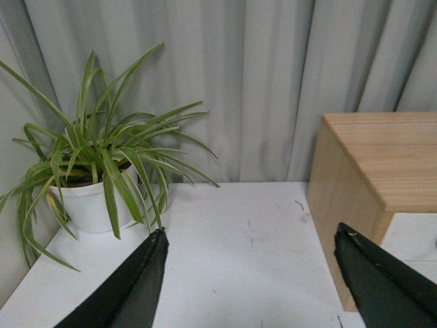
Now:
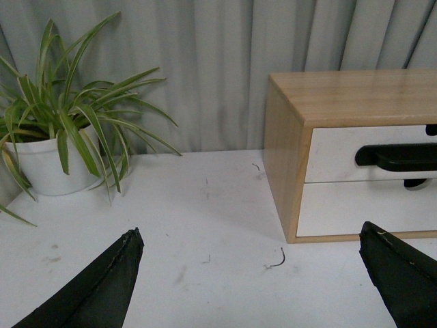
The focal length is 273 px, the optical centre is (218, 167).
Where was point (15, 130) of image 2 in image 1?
[59, 173]
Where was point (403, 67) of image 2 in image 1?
out of view
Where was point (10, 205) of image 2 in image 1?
[51, 243]
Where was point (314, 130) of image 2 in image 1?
[395, 214]
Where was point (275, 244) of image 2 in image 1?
[331, 311]
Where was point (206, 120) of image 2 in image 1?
[247, 153]
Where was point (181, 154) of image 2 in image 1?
[219, 185]
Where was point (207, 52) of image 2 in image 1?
[254, 86]
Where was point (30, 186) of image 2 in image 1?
[69, 220]
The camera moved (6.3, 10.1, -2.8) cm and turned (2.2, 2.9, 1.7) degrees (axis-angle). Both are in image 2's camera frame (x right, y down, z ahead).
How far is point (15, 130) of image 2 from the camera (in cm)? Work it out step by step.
Same point in image 1: (59, 173)
Lens distortion: small
Corrected for the turn = (59, 173) rotated by (-2.2, -2.9, -1.7) degrees = (40, 189)
Parallax in y = 189 − 130 = 59 px
Pixels from centre = 189 − 167 = 22 px
Depth = (focal length × move down − pixels from centre × move ahead) / parallax = (273 × 10.1 − 22 × (-2.8)) / 59 = (2757.3 − (-61.6)) / 59 = 2818.9 / 59 = 47.8 cm
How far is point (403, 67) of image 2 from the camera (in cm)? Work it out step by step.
Same point in image 1: out of view, so can't triangulate
Estimated depth ≈ 58.5 cm
